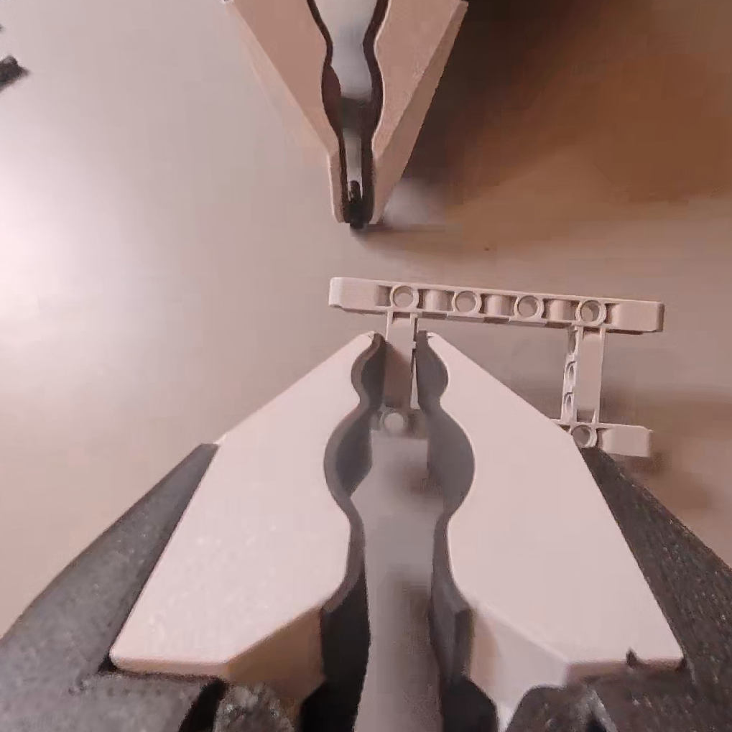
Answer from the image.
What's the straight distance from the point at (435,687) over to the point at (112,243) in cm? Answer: approx. 16.8 centimeters
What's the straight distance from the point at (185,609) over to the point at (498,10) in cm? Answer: approx. 23.9 centimeters
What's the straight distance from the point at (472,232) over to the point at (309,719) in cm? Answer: approx. 15.0 centimeters
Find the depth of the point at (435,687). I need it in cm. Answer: approx. 14.3 centimeters
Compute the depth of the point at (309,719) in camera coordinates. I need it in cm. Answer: approx. 14.2 centimeters
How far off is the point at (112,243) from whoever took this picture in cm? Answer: approx. 19.9 centimeters
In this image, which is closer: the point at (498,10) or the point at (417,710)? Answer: the point at (417,710)
